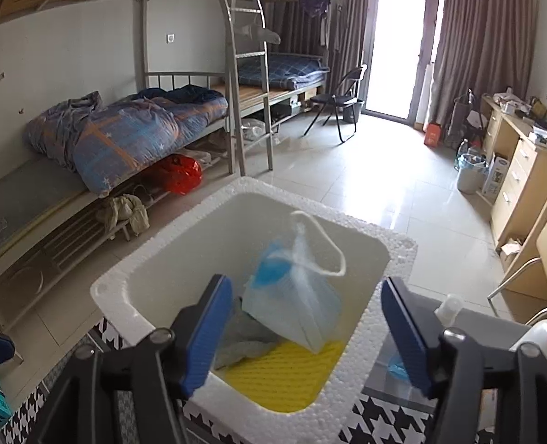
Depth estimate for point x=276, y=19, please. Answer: 304 centimetres
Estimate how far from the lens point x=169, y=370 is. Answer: 7 centimetres
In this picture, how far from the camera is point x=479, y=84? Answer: 227 centimetres
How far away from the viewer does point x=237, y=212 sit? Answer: 25 centimetres
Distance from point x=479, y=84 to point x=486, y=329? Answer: 330 centimetres
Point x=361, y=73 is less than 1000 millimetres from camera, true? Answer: no
